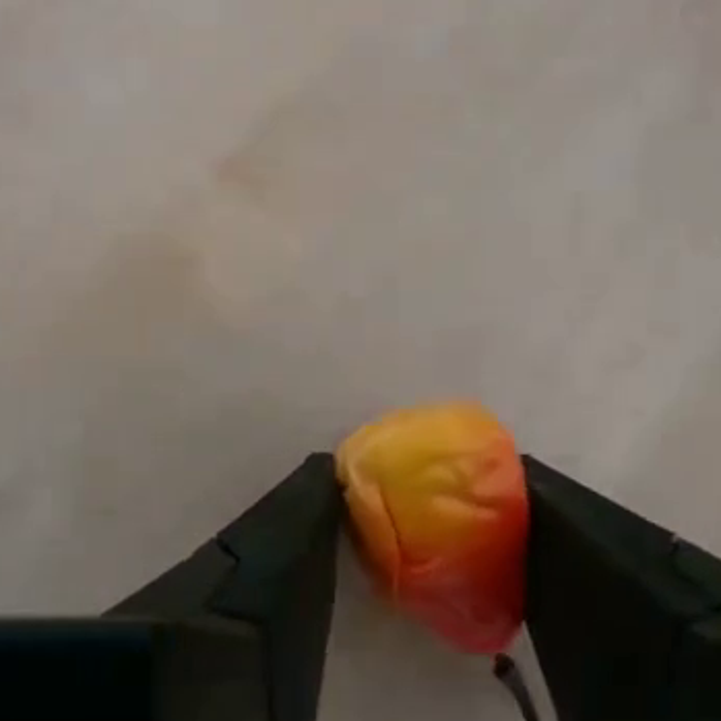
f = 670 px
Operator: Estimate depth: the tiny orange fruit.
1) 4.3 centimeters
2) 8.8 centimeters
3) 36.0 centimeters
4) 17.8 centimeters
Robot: 2
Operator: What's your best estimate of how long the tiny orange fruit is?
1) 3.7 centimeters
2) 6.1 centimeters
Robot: 1
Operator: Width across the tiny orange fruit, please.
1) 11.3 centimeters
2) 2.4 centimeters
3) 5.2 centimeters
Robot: 2
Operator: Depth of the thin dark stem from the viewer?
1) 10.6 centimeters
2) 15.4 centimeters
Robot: 1
